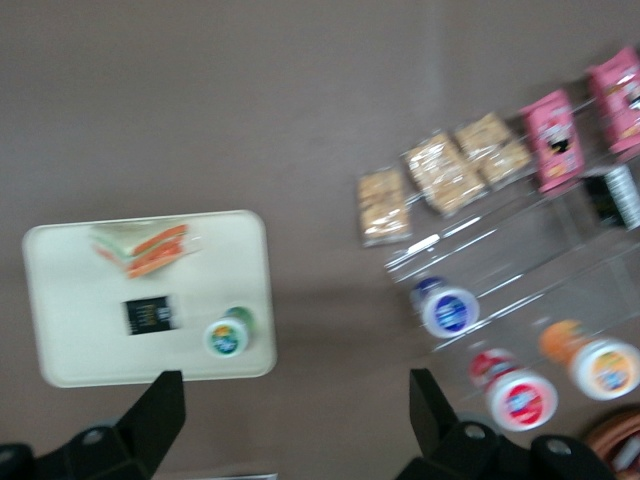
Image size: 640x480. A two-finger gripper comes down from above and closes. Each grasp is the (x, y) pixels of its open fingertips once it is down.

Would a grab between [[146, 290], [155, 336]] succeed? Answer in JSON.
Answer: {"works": true}

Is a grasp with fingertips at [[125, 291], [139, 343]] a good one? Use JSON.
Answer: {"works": true}

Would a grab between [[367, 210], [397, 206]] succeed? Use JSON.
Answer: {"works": false, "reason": "too_narrow"}

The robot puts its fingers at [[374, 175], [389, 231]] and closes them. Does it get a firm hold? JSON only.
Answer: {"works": false, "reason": "finger_hits_object"}

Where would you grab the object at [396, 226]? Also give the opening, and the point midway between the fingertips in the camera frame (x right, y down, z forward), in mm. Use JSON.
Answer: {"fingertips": [[353, 208], [410, 201]], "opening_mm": 83, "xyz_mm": [85, -52, 566]}

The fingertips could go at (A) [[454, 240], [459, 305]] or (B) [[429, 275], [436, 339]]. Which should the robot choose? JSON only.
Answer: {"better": "B", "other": "finger_hits_object"}

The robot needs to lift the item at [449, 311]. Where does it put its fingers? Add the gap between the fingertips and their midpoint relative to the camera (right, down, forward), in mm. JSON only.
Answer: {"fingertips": [[419, 328], [465, 282]], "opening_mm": 78, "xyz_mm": [141, 78, 461]}

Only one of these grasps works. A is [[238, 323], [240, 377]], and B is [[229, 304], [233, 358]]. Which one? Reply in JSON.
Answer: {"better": "B", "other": "finger_hits_object"}

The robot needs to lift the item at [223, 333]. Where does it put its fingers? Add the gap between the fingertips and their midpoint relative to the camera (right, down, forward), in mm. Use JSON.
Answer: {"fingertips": [[210, 315], [252, 349]], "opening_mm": 76, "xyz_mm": [-133, 131, 551]}

